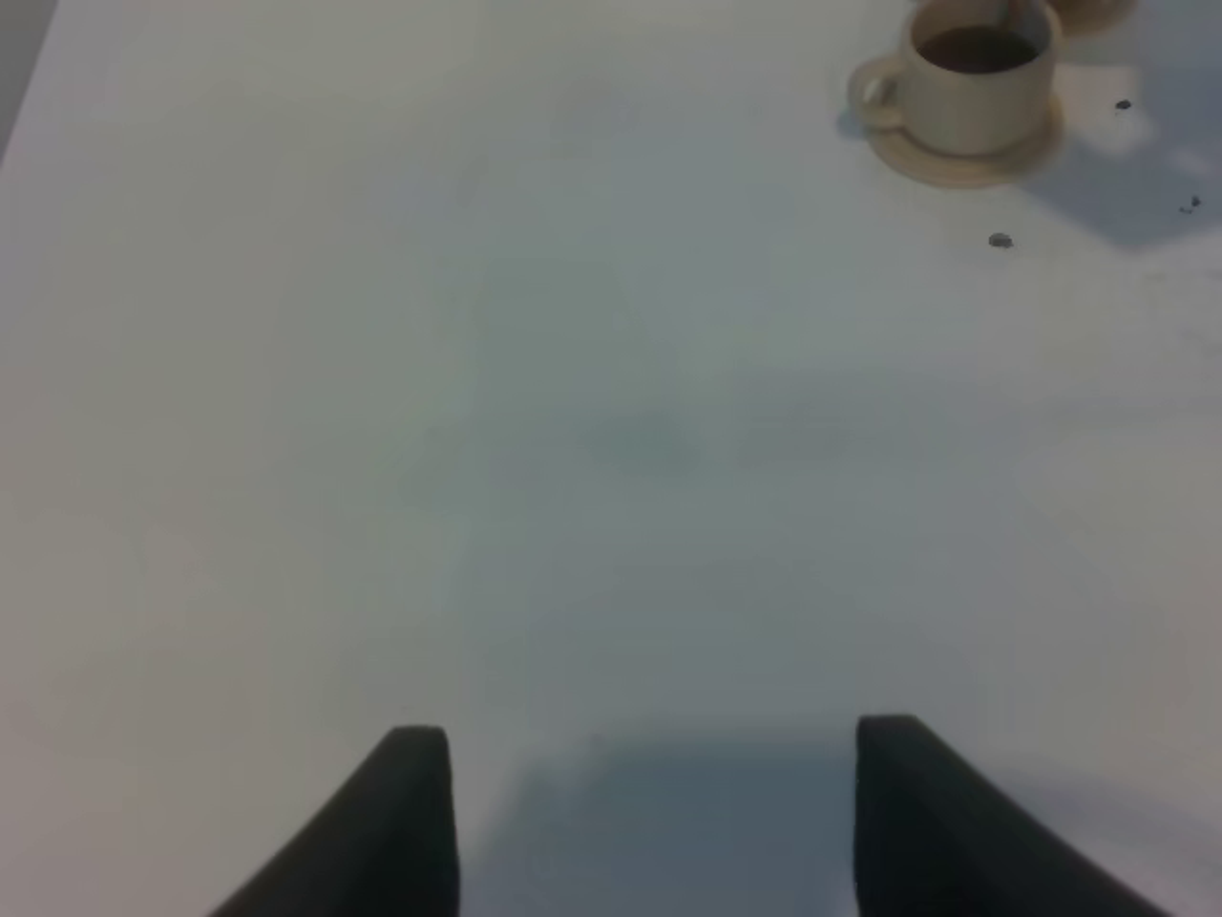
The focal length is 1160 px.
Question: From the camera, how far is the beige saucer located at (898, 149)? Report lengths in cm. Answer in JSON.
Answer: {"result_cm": 42.3}

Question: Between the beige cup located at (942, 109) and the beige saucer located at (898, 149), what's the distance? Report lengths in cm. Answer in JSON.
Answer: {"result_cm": 2.7}

